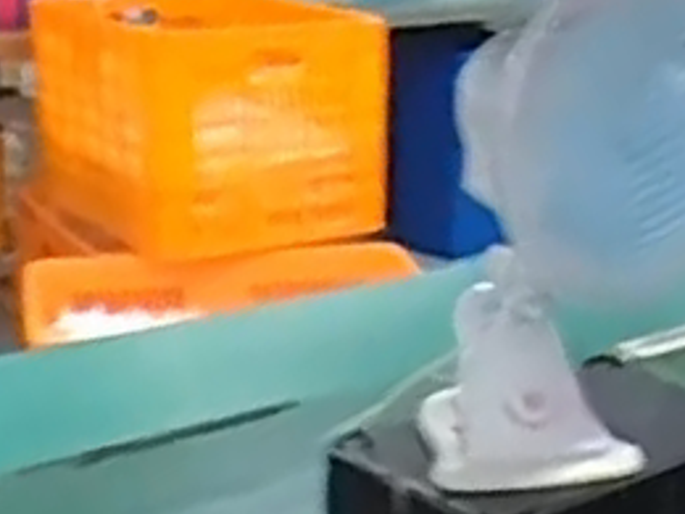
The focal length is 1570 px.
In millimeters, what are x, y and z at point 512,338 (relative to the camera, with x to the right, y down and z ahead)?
(100, 48, 924)

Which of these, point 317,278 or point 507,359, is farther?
point 317,278

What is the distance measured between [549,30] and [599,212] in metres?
0.131

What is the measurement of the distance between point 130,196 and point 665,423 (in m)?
1.803

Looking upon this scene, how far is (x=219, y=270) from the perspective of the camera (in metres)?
2.616

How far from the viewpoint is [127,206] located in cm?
269.2

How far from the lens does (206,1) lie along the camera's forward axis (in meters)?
2.771

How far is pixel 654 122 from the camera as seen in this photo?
3.035 feet

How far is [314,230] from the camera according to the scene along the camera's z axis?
280.0cm

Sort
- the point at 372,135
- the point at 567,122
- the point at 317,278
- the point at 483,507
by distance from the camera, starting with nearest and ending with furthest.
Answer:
1. the point at 483,507
2. the point at 567,122
3. the point at 317,278
4. the point at 372,135

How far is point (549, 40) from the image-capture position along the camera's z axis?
0.909 metres

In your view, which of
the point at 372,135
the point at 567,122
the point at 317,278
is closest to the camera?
the point at 567,122

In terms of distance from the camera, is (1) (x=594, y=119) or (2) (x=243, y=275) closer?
(1) (x=594, y=119)

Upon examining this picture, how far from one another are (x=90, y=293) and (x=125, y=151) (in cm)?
25.0

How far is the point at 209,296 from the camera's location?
103.81 inches

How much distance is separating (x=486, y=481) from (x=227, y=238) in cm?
170.8

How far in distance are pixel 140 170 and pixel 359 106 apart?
389 millimetres

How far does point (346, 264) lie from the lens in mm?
2515

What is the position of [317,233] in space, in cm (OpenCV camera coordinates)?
(-4.3, -4.3, 280.0)

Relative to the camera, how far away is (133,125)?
2678 mm

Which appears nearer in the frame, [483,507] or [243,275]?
[483,507]

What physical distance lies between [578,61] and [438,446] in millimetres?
241

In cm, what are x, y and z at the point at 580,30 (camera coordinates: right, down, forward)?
(13.8, -13.1, 89.6)
